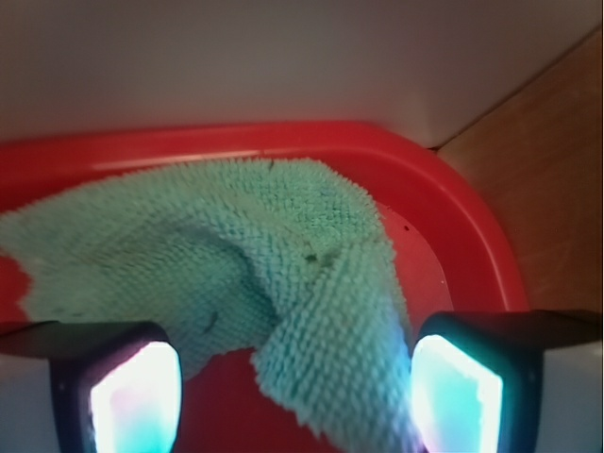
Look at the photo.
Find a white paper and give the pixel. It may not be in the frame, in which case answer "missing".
missing
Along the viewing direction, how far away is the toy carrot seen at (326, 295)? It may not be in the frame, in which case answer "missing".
missing
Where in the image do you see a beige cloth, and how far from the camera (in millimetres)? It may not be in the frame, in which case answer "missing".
missing
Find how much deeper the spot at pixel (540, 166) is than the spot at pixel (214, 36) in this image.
About 23 mm.
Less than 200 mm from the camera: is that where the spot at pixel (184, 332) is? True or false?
True.
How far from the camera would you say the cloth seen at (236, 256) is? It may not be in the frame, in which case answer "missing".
About 84 mm.
